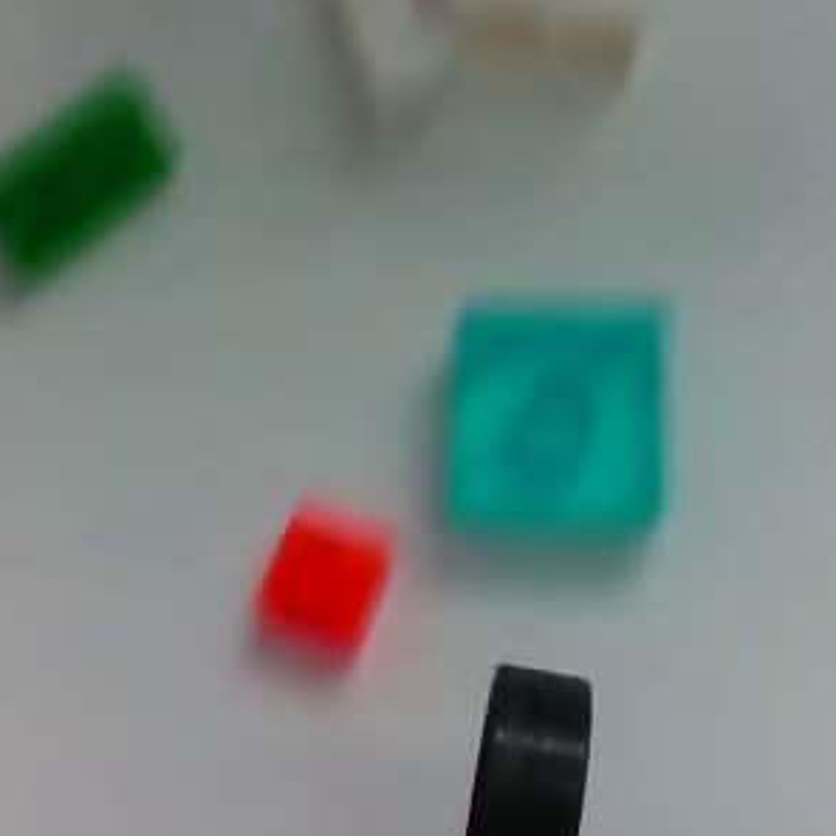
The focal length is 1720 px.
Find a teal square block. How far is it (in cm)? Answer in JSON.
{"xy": [554, 425], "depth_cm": 26.4}
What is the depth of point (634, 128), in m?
0.279
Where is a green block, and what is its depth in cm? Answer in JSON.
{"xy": [74, 176], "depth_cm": 28.8}
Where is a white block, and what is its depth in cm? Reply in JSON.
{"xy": [470, 52], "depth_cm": 29.5}
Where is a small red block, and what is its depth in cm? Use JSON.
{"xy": [329, 577], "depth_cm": 25.8}
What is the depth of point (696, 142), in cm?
27.7
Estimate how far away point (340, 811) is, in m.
0.240
